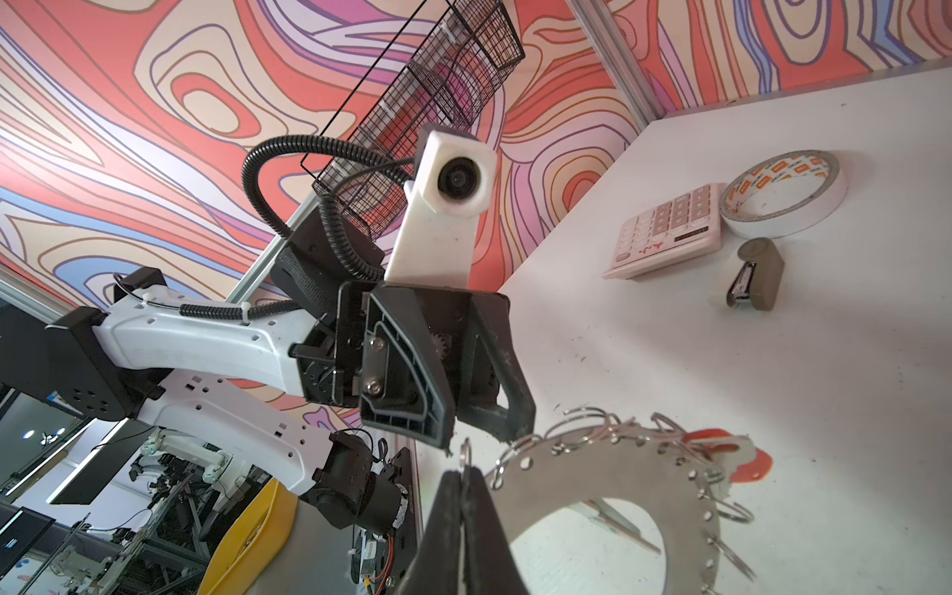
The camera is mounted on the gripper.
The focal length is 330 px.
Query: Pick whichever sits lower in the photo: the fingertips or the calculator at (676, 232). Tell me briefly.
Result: In the photo, the fingertips appear lower than the calculator at (676, 232).
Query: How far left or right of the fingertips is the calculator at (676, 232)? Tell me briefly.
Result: Roughly 10 inches right.
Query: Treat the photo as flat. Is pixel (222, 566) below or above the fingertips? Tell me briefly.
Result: In the photo, pixel (222, 566) is below the fingertips.
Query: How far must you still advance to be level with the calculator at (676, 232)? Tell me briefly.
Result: I'd say 12 inches.
